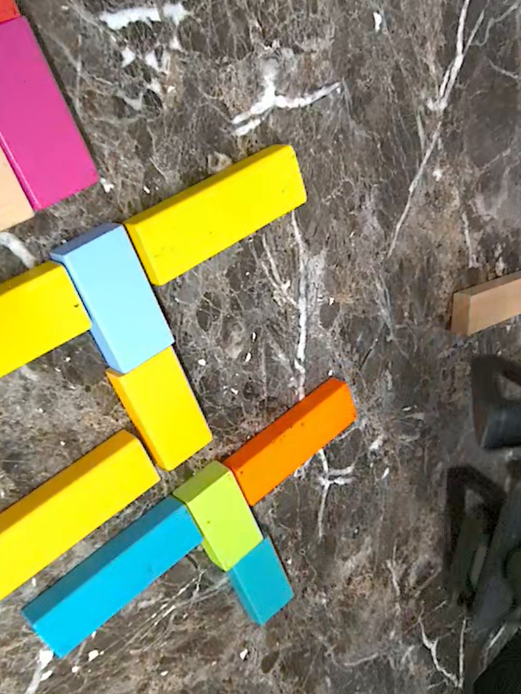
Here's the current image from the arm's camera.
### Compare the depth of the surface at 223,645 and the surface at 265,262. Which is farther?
surface at 223,645

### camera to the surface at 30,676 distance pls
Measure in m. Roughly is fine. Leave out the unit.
0.29

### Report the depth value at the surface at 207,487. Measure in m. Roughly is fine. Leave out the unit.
0.32

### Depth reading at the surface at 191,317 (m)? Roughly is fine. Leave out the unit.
0.31

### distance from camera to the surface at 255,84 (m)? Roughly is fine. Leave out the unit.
0.30

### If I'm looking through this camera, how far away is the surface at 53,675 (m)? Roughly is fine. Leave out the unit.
0.30

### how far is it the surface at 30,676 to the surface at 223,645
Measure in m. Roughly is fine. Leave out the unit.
0.13

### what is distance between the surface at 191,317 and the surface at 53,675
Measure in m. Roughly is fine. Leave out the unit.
0.20

